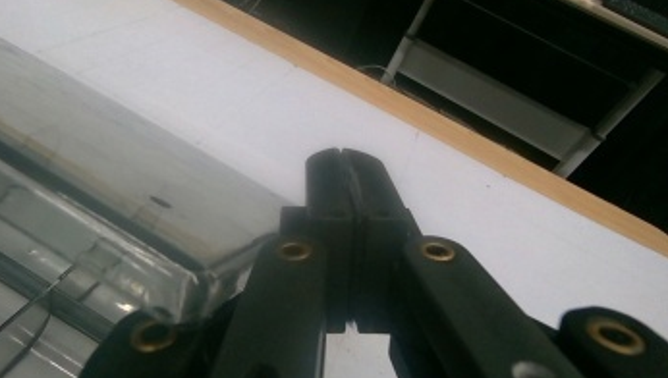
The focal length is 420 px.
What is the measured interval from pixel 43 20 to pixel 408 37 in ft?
4.628

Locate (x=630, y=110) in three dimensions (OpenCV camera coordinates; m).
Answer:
(0.976, -0.260, 1.437)

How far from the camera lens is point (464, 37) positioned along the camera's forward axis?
1.487 metres

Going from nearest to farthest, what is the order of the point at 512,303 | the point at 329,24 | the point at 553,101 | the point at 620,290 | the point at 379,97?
the point at 512,303 < the point at 620,290 < the point at 379,97 < the point at 553,101 < the point at 329,24

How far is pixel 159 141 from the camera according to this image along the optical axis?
227 mm

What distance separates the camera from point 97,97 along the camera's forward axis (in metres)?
0.236

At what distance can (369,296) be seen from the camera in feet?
0.280

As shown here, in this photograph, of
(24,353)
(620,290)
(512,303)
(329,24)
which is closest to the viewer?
(512,303)

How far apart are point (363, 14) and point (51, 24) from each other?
54.61 inches

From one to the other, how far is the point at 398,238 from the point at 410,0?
156.9cm

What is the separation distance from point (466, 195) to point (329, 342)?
173mm

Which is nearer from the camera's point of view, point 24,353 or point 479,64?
point 24,353

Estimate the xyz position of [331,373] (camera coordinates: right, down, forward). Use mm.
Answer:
(-1, 75, 173)

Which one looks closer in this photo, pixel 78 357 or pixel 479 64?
pixel 78 357

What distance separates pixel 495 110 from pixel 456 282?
5.372 ft

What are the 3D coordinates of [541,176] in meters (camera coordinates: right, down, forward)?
(0.204, -0.013, 0.426)

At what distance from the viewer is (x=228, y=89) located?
29.5cm

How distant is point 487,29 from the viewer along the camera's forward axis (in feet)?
4.758

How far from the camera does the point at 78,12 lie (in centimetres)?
29.5

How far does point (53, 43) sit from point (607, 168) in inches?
72.26

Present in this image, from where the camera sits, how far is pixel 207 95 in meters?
0.279

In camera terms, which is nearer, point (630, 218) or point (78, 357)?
point (78, 357)

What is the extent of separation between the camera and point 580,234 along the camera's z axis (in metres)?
0.331
